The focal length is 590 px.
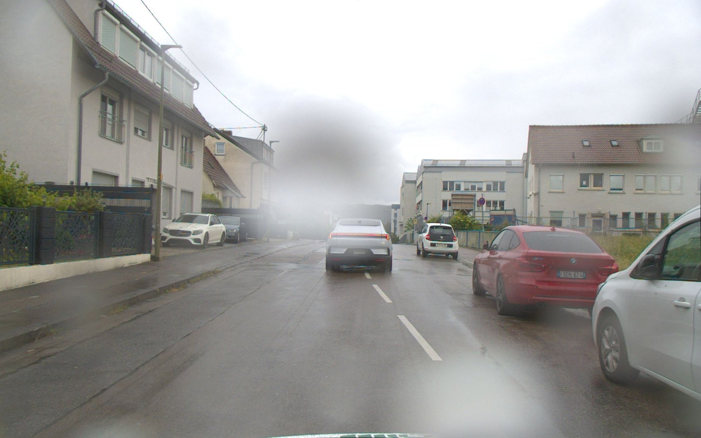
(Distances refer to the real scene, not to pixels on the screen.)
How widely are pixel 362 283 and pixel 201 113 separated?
2449 centimetres

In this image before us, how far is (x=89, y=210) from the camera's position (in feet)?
53.0

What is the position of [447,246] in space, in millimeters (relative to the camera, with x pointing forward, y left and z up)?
(27114, -4185, -1346)

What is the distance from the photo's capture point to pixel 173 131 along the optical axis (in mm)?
30087

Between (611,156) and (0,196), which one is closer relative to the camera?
(0,196)

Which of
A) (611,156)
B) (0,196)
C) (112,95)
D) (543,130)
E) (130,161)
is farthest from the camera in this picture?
(543,130)

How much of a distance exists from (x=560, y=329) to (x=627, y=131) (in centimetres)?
5132

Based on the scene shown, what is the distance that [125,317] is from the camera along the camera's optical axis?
939 cm

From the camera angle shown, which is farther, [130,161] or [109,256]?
[130,161]

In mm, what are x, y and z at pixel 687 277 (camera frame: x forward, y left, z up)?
(4766, -2678, -482)

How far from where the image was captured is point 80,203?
53.6 ft

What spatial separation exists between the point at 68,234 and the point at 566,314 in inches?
487

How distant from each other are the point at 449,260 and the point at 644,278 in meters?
21.7

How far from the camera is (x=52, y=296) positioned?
10146mm

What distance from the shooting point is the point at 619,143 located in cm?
5266

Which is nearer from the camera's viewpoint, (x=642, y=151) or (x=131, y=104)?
(x=131, y=104)

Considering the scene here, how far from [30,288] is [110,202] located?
724 cm

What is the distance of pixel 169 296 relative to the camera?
1183 cm

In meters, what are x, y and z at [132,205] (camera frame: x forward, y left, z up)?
(17.75, 6.73, 0.28)

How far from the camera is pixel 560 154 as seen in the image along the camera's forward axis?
5217 centimetres

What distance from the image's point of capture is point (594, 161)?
50396mm

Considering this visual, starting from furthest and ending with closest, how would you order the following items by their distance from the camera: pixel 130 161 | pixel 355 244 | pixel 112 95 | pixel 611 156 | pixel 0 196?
pixel 611 156 → pixel 130 161 → pixel 112 95 → pixel 355 244 → pixel 0 196

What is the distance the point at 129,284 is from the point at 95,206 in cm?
500
